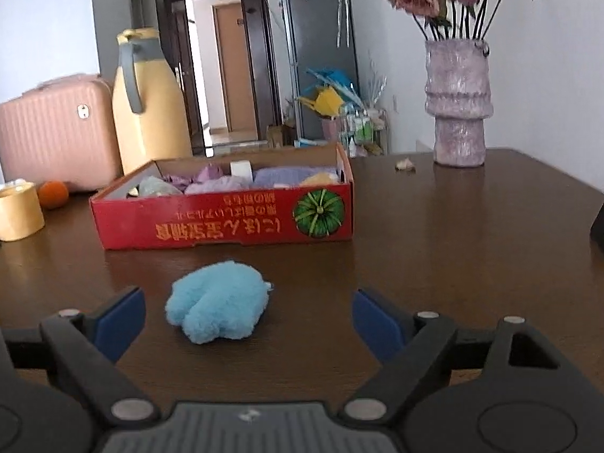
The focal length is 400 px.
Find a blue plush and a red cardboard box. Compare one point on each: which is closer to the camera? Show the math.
Blue plush: at (222, 299), depth ≈ 31.0 cm
Red cardboard box: at (319, 213), depth ≈ 43.6 cm
Comparison: 31.0 < 43.6
Closer: blue plush
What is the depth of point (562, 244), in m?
0.347
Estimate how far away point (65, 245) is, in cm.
52.8
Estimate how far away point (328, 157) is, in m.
0.636
